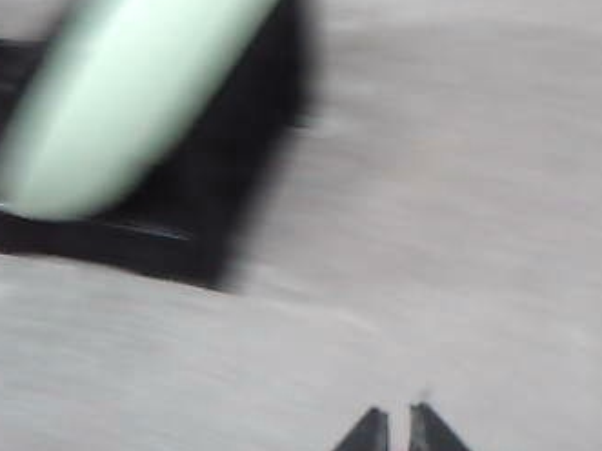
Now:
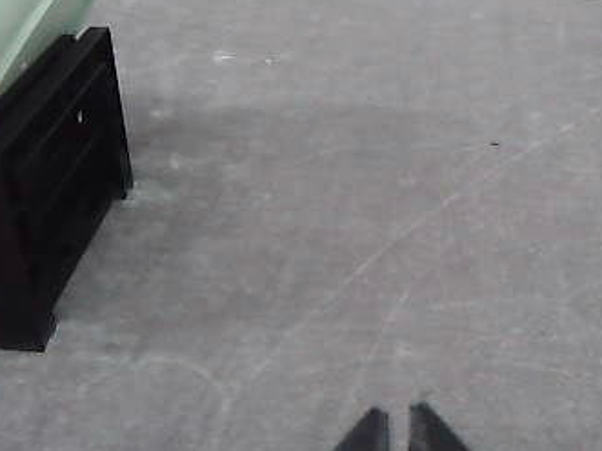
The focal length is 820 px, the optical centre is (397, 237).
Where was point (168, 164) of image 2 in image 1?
[354, 89]
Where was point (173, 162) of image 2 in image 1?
[359, 87]
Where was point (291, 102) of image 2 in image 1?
[477, 19]
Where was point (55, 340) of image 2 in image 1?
[242, 283]
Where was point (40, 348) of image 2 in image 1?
[229, 290]
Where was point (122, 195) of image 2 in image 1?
[308, 124]
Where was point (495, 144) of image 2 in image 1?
out of view
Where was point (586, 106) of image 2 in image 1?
out of view
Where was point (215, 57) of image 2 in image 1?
out of view
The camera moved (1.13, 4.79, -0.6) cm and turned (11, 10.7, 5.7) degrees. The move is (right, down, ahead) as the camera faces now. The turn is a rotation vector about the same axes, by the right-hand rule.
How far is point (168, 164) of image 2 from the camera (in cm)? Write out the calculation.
In image 1: (354, 89)
Lens distortion: small
Without the rotation = (354, 89) rotated by (-11, -10.7, -5.7) degrees = (192, 259)
Shift in y = 259 - 164 = 95 px
Pixels from centre = 259 - 237 = 22 px
Depth = (focal length * move down - pixels from centre * move ahead) / shift = (820 * 4.79 - 22 * (-0.6)) / 95 = (3927.8 - (-13.2)) / 95 = 3941 / 95 = 41.5 cm
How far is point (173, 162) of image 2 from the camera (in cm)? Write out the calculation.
In image 1: (359, 87)
Lens distortion: small
Without the rotation = (359, 87) rotated by (-11, -10.7, -5.7) degrees = (197, 257)
Shift in y = 257 - 162 = 95 px
Pixels from centre = 257 - 237 = 20 px
Depth = (focal length * move down - pixels from centre * move ahead) / shift = (820 * 4.79 - 20 * (-0.6)) / 95 = (3927.8 - (-12)) / 95 = 3939.8 / 95 = 41.5 cm
